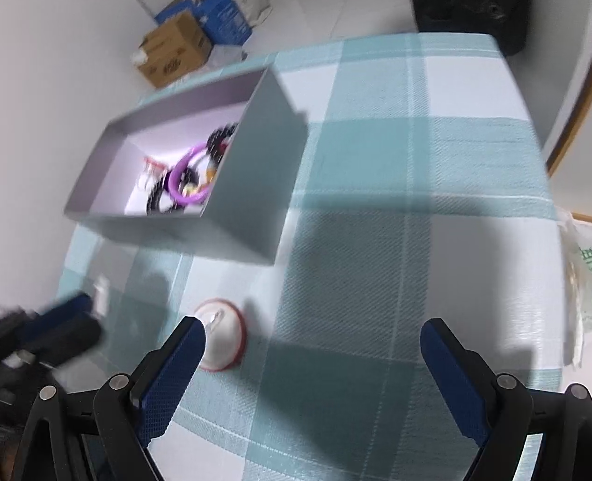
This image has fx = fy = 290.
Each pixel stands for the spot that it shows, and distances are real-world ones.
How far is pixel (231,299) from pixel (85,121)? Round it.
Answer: about 113 centimeters
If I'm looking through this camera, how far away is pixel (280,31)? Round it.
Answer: about 110 centimeters
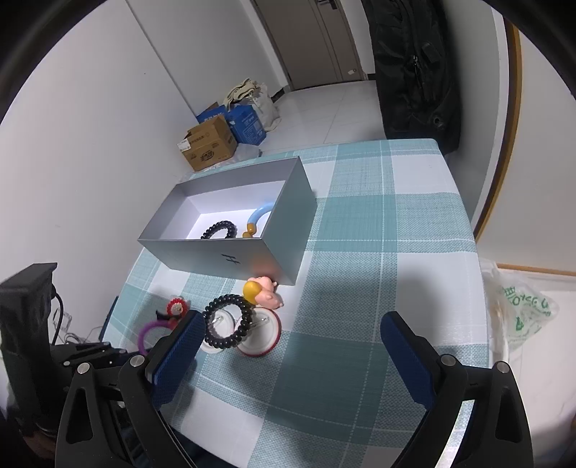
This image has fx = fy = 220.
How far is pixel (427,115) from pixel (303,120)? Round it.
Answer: about 134 centimeters
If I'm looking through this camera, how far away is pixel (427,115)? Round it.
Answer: about 29 centimeters
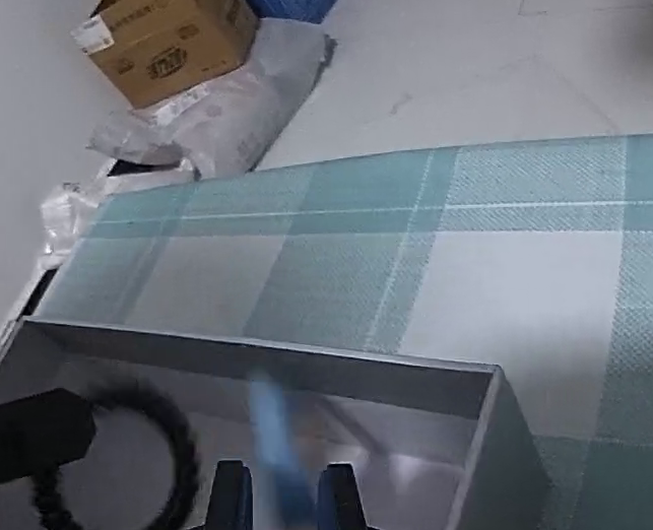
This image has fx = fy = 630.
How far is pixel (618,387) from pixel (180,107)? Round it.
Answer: about 105 centimeters
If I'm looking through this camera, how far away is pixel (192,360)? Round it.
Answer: about 18 centimeters
